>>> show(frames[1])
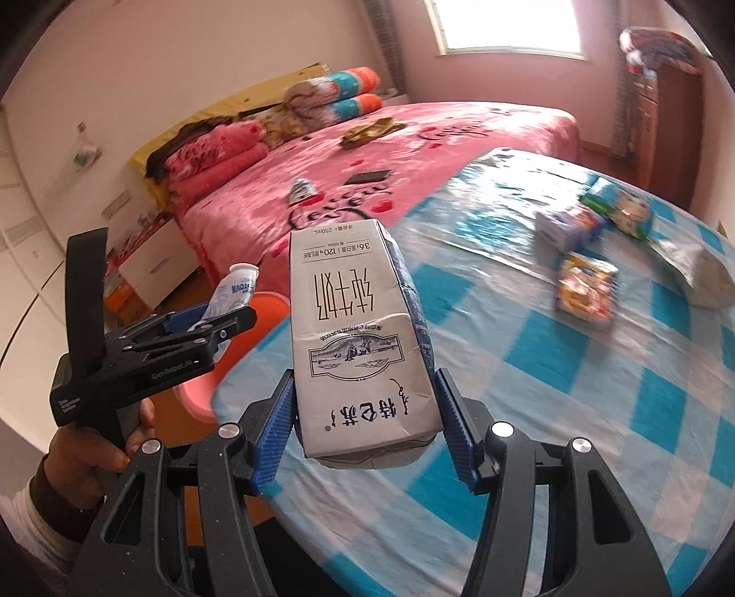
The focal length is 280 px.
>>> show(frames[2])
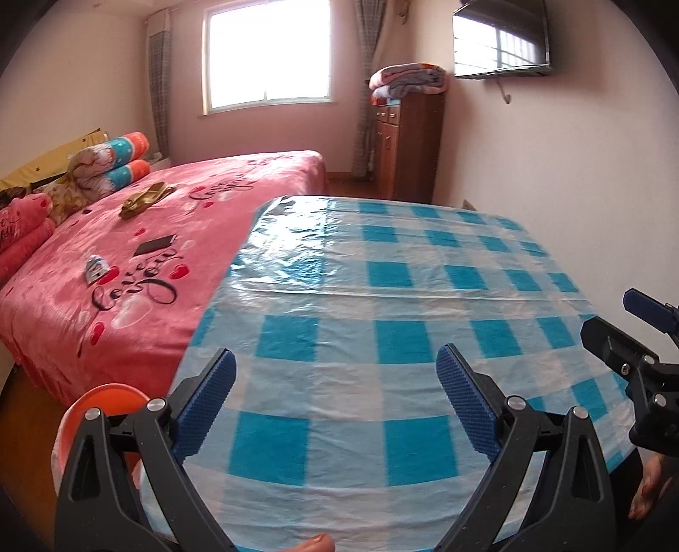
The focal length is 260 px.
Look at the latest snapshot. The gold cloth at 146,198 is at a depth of 91.0 cm.
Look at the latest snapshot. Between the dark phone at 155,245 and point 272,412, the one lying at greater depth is the dark phone at 155,245.
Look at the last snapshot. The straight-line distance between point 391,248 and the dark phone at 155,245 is 64.6 cm.
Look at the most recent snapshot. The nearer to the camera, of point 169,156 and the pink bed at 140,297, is the pink bed at 140,297.
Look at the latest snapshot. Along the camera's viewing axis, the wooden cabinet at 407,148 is 151.6 cm out.
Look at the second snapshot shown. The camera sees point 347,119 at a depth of 232.9 cm.
